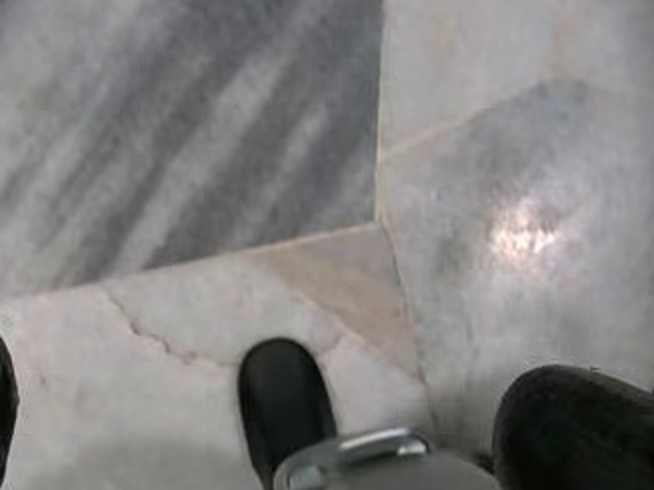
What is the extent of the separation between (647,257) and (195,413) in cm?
37.5

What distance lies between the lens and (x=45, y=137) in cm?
64.2

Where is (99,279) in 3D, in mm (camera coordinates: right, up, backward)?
(-182, -27, -634)

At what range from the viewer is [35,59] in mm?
647

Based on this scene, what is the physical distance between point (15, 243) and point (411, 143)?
1.067 ft

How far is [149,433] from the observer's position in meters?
0.626

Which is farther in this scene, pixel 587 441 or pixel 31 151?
pixel 31 151

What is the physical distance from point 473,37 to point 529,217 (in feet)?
0.486

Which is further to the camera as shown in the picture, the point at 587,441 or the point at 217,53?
the point at 217,53

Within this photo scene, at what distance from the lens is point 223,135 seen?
654 millimetres

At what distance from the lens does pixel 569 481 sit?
0.089 m

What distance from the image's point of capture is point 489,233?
2.186ft

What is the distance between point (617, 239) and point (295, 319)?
25.9 centimetres

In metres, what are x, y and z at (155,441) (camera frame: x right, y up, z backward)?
(-0.137, -0.156, -0.626)

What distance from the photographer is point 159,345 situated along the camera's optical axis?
2.078 ft

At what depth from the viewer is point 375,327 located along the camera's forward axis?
0.650 metres

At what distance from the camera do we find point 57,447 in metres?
0.619

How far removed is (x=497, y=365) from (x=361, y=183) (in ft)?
0.587

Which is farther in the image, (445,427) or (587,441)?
(445,427)

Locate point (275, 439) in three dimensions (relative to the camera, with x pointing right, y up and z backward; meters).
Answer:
(-0.039, -0.147, -0.604)

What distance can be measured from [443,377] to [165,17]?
361 millimetres
